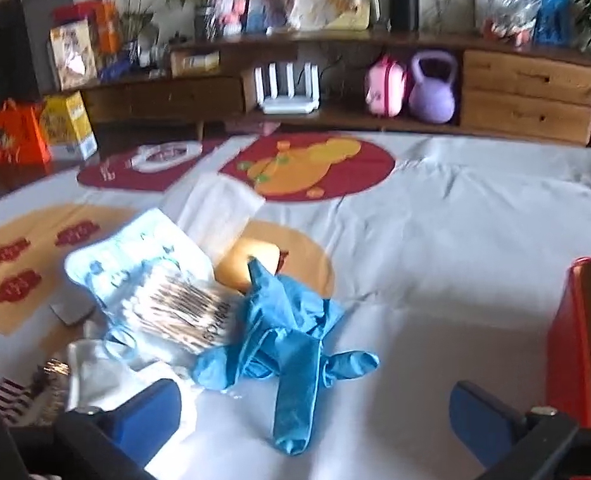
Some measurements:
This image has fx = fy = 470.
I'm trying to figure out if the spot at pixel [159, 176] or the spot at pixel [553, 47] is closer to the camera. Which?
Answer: The spot at pixel [159, 176]
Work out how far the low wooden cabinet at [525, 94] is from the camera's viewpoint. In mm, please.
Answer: Roughly 1453 millimeters
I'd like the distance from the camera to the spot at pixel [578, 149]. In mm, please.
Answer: Roughly 571 millimeters
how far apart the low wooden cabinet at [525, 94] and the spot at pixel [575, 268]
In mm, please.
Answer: Roughly 1440 millimeters
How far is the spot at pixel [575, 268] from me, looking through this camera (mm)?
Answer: Roughly 265 millimeters
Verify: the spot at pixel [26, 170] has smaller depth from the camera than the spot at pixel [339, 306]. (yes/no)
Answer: No
